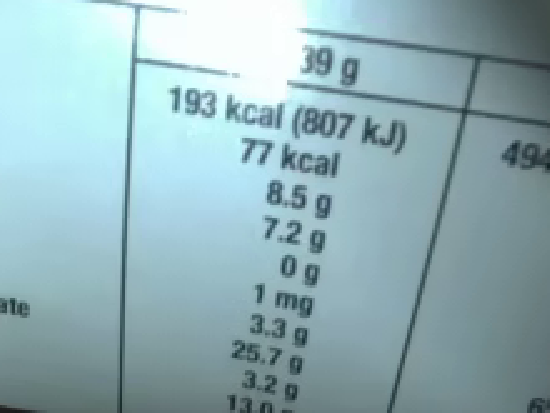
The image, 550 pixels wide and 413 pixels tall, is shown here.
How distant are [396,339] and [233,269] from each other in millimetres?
13

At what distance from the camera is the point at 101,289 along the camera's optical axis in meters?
0.06

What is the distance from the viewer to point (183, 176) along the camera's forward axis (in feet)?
0.19

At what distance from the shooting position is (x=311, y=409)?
0.06 meters

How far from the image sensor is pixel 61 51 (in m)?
0.06

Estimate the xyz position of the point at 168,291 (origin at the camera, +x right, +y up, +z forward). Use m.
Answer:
(-0.008, -0.006, 0.061)

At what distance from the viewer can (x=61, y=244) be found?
2.37 inches

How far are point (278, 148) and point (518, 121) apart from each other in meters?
0.01

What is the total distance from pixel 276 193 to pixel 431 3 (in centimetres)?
1.6

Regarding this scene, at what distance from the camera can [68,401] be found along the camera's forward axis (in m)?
0.07

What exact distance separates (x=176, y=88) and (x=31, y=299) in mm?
21

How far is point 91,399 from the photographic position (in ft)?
0.21

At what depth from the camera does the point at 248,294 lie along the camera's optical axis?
6.0 centimetres

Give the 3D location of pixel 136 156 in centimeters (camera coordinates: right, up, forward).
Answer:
(-1.0, 0.3, 5.7)

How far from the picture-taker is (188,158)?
0.185 feet

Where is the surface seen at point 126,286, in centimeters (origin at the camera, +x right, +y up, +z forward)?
(-1.1, -0.6, 6.1)

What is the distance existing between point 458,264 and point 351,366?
1.1cm

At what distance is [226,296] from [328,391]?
11 mm
